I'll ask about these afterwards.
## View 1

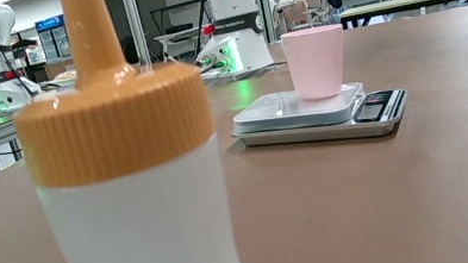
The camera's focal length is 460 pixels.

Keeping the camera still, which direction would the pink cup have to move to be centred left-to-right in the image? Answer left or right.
left
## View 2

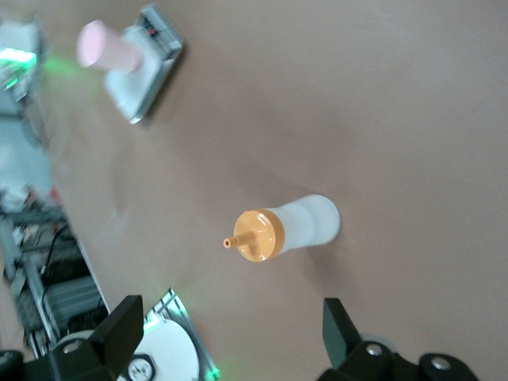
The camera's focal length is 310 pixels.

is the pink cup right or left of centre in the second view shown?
left
